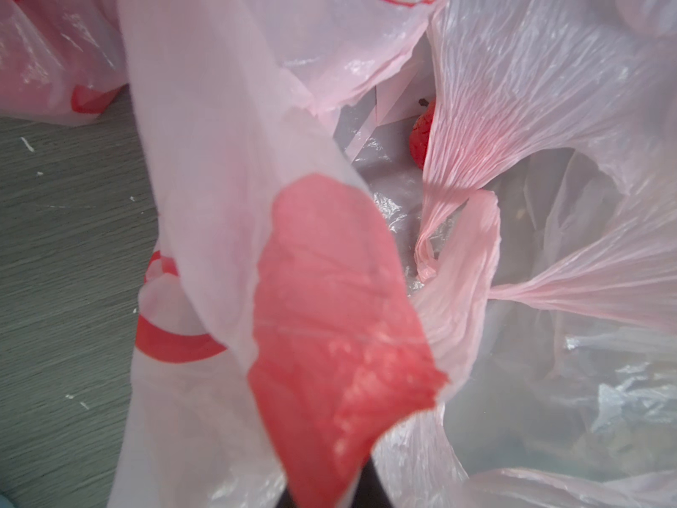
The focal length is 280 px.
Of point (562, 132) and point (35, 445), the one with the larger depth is point (35, 445).
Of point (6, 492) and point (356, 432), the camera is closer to point (356, 432).
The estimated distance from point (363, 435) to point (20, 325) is 241 mm.
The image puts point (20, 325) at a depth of 178 mm.
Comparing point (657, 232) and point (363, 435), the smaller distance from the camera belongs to point (363, 435).
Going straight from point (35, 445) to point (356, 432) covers 253 mm.
